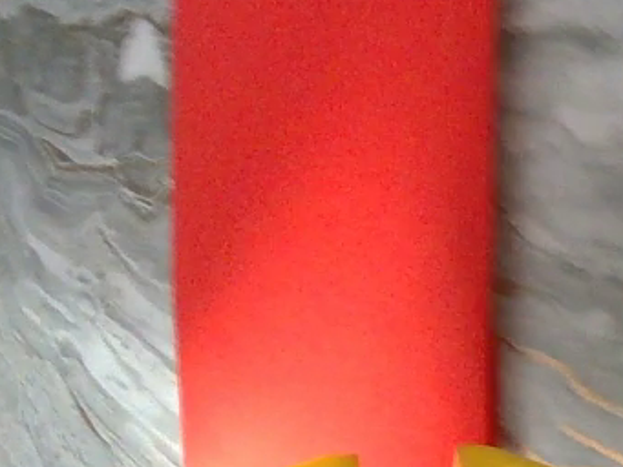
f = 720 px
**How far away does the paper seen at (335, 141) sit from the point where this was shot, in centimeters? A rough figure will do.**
15 cm.

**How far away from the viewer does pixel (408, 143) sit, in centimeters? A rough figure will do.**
14 cm.

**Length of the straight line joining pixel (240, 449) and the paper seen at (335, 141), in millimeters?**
82 mm.

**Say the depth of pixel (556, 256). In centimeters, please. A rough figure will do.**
12 cm.

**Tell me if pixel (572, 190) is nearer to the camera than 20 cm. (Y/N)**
Y.

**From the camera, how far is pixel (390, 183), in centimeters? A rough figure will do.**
14 cm.

